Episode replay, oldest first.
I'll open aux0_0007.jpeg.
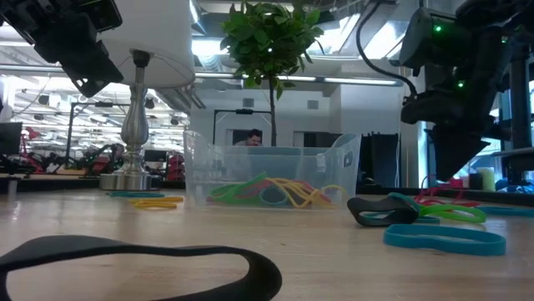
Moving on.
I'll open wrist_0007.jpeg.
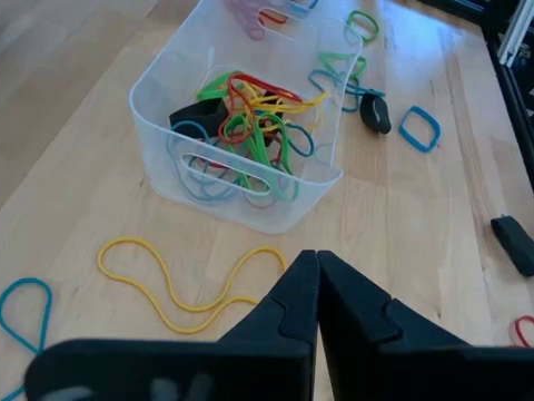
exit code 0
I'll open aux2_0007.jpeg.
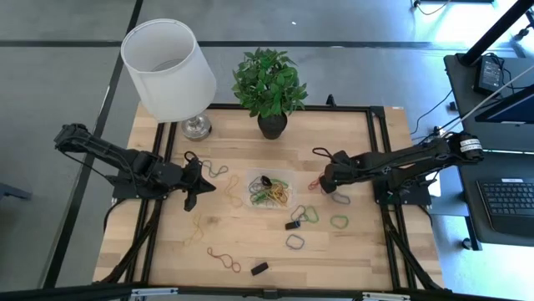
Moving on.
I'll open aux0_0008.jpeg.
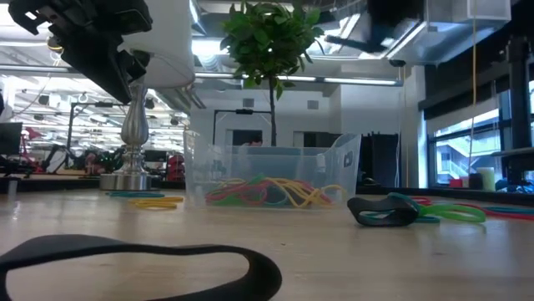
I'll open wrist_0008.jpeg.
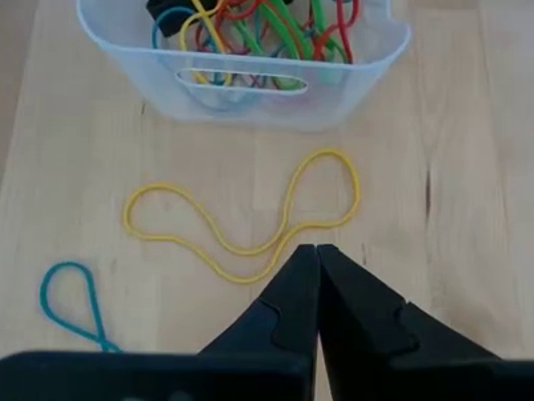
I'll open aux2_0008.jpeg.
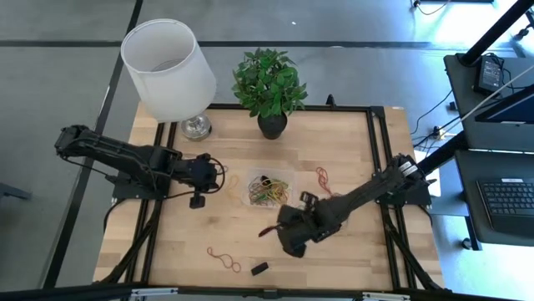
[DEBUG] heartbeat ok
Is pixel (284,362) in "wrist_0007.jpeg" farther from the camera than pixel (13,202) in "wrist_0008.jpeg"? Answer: no
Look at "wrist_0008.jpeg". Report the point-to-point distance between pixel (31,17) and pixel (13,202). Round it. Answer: approx. 12 cm
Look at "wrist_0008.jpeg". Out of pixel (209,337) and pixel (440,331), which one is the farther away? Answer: pixel (209,337)
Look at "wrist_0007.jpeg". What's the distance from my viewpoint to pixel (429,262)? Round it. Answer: approx. 31 cm
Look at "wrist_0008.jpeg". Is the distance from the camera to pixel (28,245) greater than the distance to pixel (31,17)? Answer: no
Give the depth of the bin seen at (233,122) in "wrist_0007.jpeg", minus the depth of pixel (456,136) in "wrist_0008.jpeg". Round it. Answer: 5 cm
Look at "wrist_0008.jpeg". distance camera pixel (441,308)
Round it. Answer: approx. 23 cm
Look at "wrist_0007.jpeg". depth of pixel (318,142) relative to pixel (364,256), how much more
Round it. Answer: approx. 6 cm
